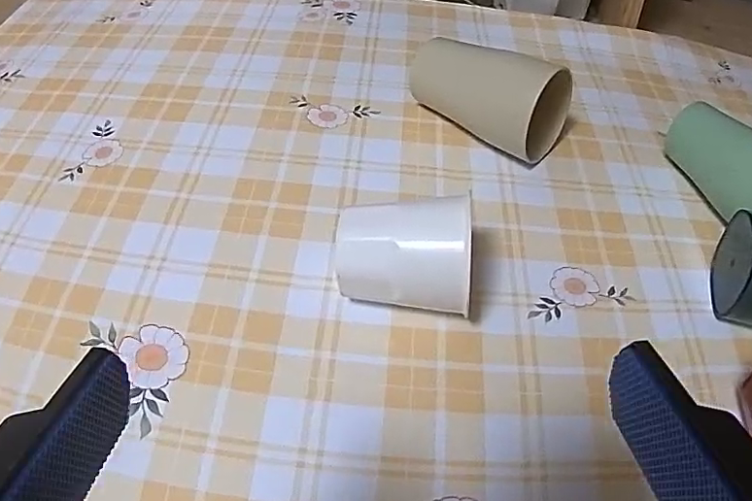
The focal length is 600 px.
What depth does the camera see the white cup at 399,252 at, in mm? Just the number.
285
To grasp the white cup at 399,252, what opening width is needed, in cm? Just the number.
6.6
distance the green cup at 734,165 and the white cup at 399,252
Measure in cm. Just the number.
24.8
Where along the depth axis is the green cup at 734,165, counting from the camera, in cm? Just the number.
35.2
